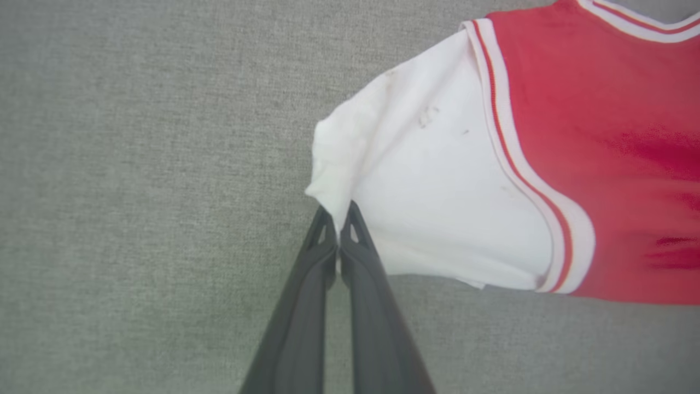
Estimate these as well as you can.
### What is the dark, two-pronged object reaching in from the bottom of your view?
your gripper's fingers

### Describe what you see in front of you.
A red and white garment, which looks like a shirt or jersey, lies on a grey, fabric-like surface. Two dark gripper fingers come in from the bottom and are at the edge of its white sleeve. Part of the garment runs out of view on the right.

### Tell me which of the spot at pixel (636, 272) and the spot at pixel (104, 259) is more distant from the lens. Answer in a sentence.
Given the spot at pixel (636, 272) and the spot at pixel (104, 259), the farther one from the lens is the spot at pixel (636, 272).

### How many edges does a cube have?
A cube has twelve edges.

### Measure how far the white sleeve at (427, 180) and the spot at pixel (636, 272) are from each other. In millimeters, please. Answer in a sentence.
The segment joining the white sleeve at (427, 180) and the spot at pixel (636, 272) has a length of 138 mm.

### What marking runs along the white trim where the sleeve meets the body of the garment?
a red stripe

